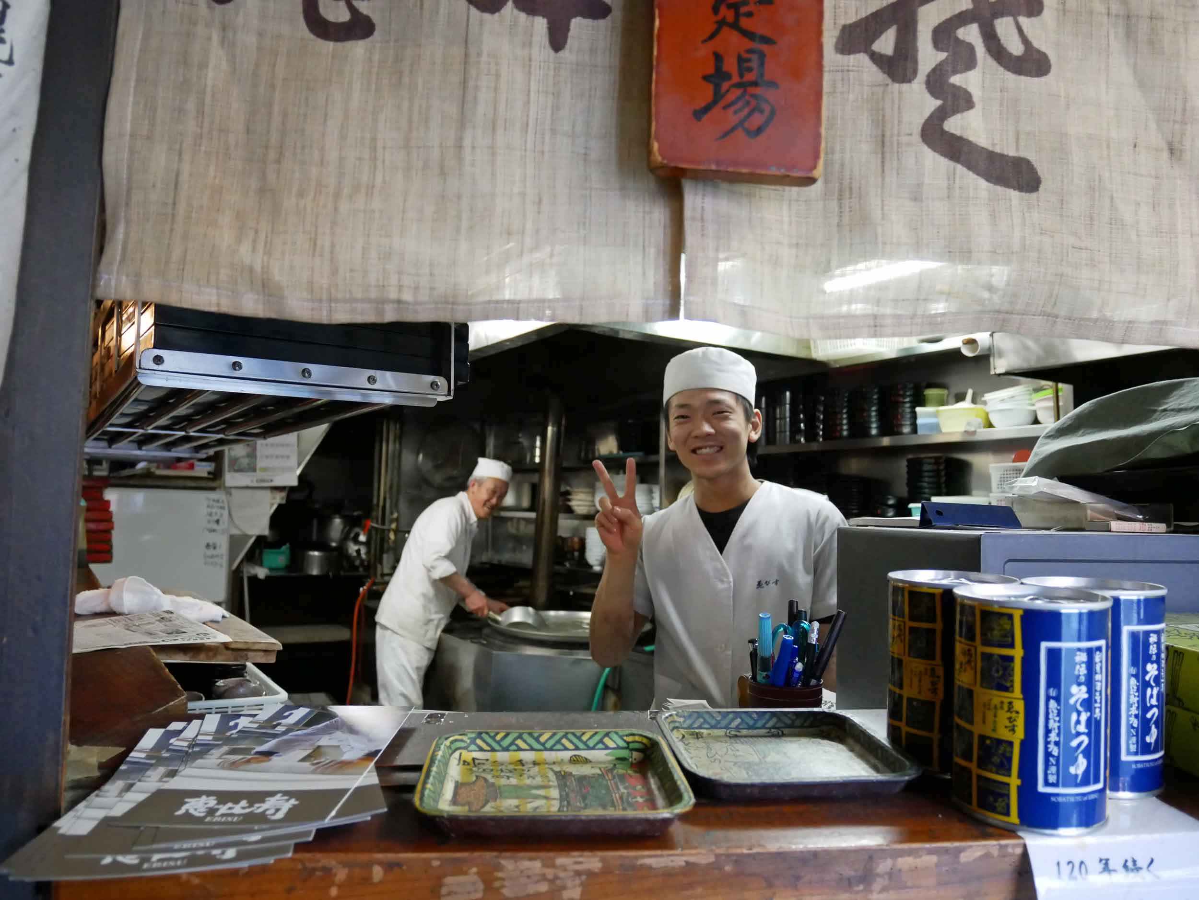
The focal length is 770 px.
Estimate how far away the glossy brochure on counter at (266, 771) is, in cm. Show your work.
Edges: (116, 824), (406, 713)
Real span ≈ 38.8 cm
Span in the image = √((406 − 116)² + (824 − 713)²) = 311 px
Distance = focal length × real span / span in the image = 770 × 38.8 / 311 = 96.1 cm
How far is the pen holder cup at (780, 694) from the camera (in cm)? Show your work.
Edges: (738, 691), (822, 696)
Real span ≈ 15.8 cm
Span in the image = √((822 − 738)² + (696 − 691)²) = 84 px
Distance = focal length × real span / span in the image = 770 × 15.8 / 84 = 144.8 cm
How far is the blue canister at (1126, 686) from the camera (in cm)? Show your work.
Edges: (1110, 578), (1110, 796)
Real span ≈ 27.6 cm
Span in the image = 796 − 578 = 218 px
Distance = focal length × real span / span in the image = 770 × 27.6 / 218 = 97.5 cm
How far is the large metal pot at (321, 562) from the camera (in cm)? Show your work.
Edges: (300, 563), (336, 563)
Real span ≈ 30.4 cm
Span in the image = 336 − 300 = 36 px
Distance = focal length × real span / span in the image = 770 × 30.4 / 36 = 650.2 cm
